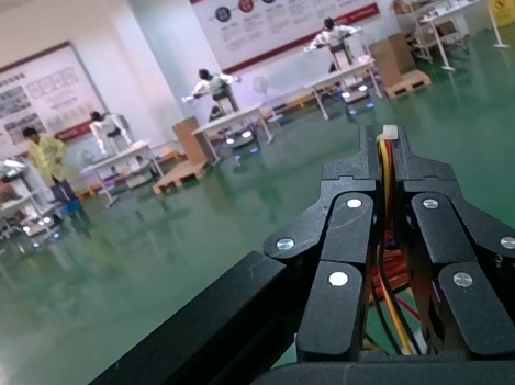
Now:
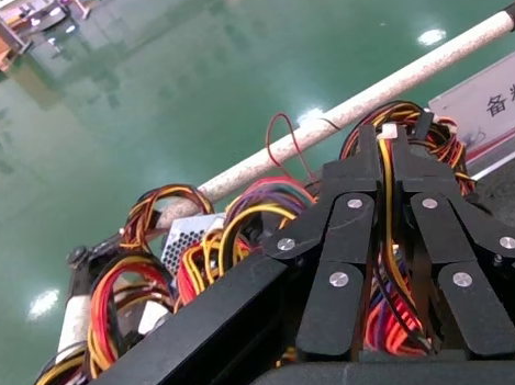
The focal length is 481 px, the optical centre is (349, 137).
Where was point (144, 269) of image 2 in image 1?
out of view
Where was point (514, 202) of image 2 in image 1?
out of view
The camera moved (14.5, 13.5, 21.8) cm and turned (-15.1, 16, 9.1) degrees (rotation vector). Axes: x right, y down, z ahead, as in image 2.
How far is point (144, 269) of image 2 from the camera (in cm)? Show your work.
Match in image 1: out of view, so can't triangulate
Estimated depth ≈ 38.0 cm
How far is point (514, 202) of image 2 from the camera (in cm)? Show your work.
Match in image 1: out of view, so can't triangulate
Estimated depth ≈ 47.0 cm
